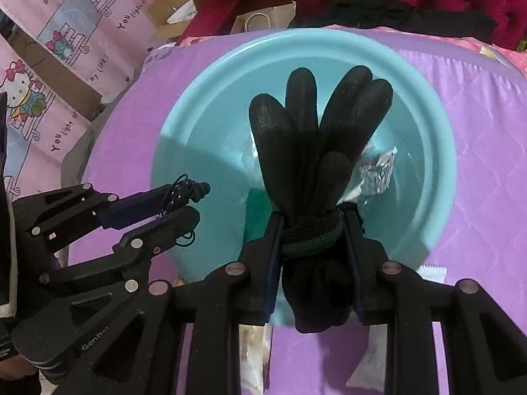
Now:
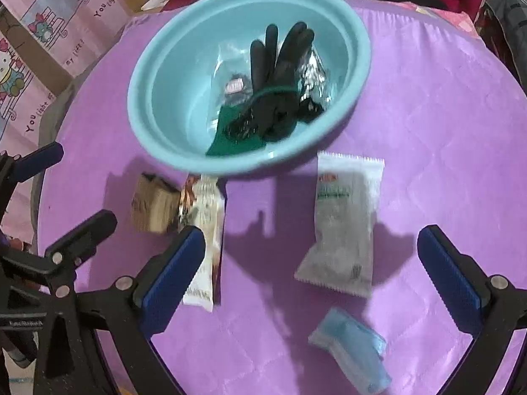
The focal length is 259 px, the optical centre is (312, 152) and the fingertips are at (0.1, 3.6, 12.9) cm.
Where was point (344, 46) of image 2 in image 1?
[418, 138]
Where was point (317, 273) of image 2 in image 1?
[369, 382]
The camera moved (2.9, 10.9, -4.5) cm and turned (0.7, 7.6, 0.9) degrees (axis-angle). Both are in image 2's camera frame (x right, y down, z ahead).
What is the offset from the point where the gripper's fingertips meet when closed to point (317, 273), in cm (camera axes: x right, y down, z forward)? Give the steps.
In image 1: (369, 382)
Lens distortion: too large to triangulate
Depth ≈ 21.6 cm
Right of the camera ≈ 0.4 cm
Down from the camera ≈ 10.9 cm
From the fingertips = (right, down, depth) - fingertips = (0.4, 10.9, 21.6) - (0.1, 3.6, 12.9) = (0.3, 7.3, 8.7) cm
Between the fingers? no
